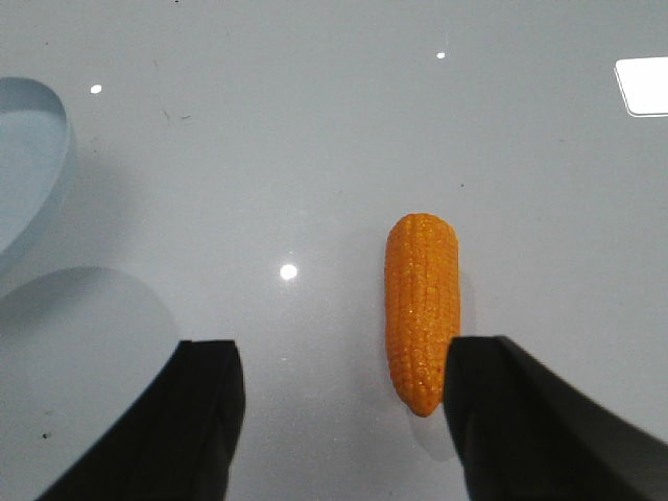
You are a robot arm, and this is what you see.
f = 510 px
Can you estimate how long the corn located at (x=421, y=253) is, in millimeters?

Somewhere around 130 mm.

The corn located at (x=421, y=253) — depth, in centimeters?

Looks like 33.4 cm.

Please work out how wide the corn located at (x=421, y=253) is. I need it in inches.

About 1.8 in across.

